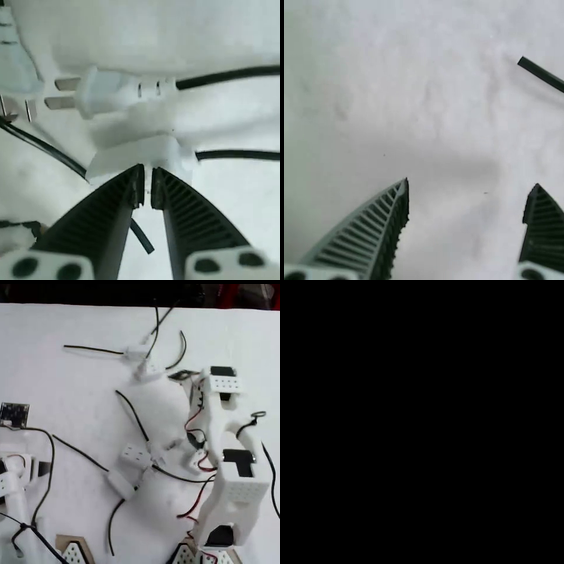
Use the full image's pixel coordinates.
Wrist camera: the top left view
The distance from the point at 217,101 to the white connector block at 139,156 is 4.6 cm.
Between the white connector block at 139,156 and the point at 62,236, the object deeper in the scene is the white connector block at 139,156.
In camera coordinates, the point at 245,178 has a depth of 14.4 cm.
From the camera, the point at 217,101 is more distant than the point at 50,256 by 4.2 cm.
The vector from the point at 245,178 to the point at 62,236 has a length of 9.8 cm.
